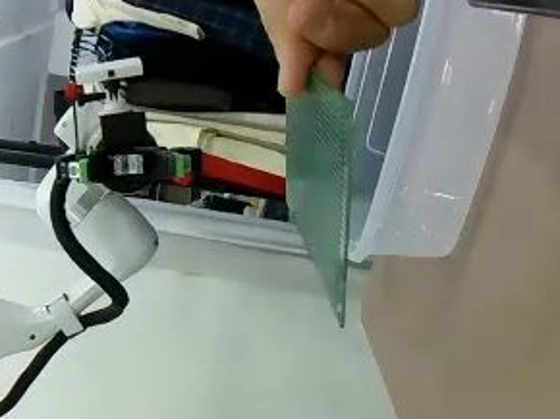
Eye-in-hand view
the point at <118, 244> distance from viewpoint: 3 ft.
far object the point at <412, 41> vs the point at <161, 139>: The point at <161, 139>.
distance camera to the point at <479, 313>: 2 ft.
